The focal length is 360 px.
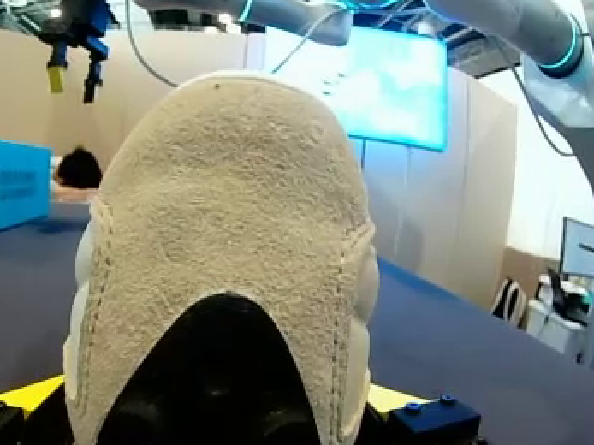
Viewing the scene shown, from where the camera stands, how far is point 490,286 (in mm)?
2754

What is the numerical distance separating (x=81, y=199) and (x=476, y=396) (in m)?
1.65

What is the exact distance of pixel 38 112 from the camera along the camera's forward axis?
2082mm

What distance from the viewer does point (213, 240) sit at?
5.4 centimetres

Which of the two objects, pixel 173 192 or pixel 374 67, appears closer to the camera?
pixel 173 192

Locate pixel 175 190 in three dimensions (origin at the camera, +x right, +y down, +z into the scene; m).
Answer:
(-0.019, -0.005, 0.056)

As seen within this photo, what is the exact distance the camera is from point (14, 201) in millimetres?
449

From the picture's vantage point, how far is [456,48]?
4040mm

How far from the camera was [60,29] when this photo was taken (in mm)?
404

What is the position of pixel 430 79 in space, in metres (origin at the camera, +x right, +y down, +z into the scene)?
(0.782, -0.785, 1.826)

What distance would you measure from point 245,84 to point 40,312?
0.772ft

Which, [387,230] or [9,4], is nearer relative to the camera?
[387,230]

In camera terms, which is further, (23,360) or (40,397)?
(23,360)

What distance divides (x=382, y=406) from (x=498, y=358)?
228mm

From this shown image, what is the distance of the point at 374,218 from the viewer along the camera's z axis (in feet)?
7.55

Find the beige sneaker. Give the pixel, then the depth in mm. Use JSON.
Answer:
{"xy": [221, 254], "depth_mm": 53}

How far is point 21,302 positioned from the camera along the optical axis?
0.680ft

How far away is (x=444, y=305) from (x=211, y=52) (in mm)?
2186
